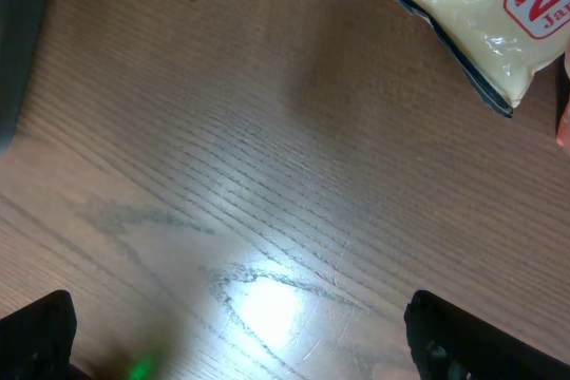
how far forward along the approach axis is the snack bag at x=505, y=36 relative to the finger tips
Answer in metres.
0.072 m.
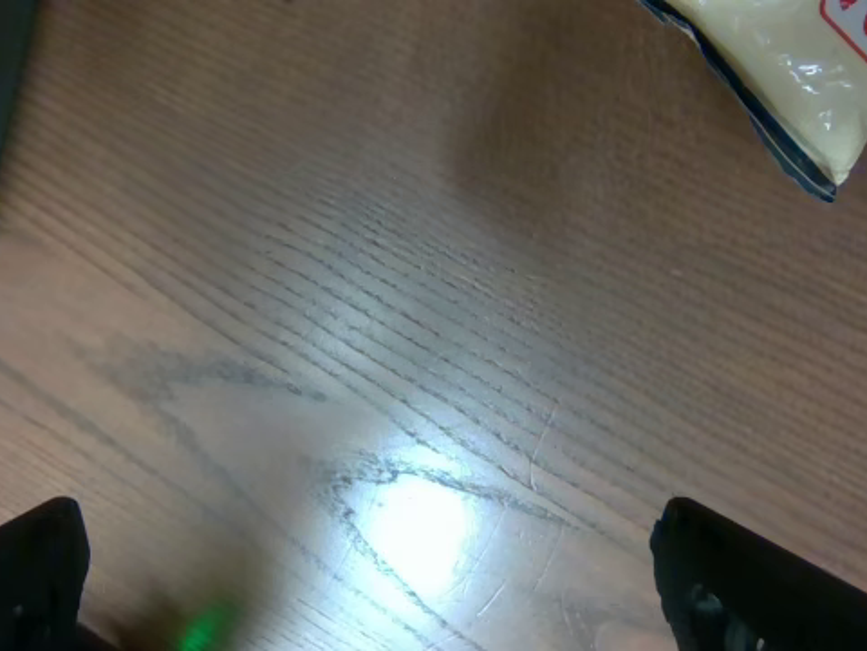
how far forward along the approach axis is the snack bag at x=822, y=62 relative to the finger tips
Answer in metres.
0.072 m.
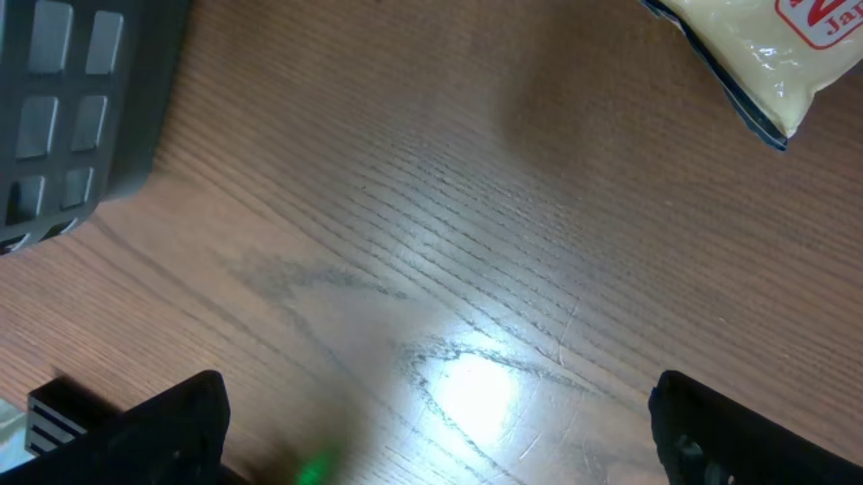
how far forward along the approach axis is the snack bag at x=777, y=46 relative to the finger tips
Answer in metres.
0.072 m.
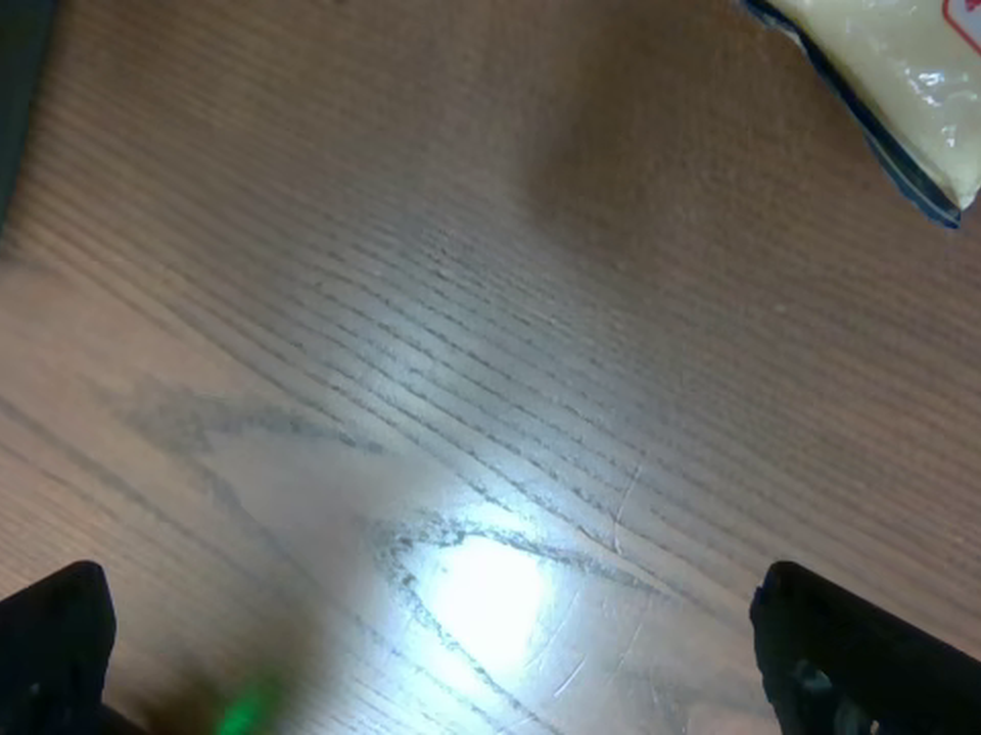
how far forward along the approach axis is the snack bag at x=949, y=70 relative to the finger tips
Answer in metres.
0.072 m.
